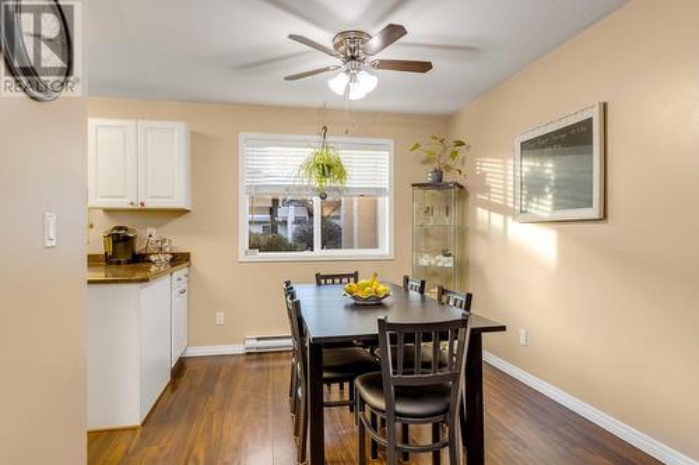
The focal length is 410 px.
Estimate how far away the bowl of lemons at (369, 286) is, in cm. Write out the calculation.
Edges: (343, 290), (390, 293)
Physical size ≈ 28.4 cm
Apparent size = √((390 − 343)² + (293 − 290)²) = 47 px
Depth = focal length × physical size / apparent size = 410 × 28.4 / 47 = 247.7 cm
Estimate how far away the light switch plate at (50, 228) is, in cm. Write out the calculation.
Edges: (50, 212), (50, 248)
Physical size ≈ 11.6 cm
Apparent size = 248 − 212 = 36 px
Depth = focal length × physical size / apparent size = 410 × 11.6 / 36 = 132.1 cm
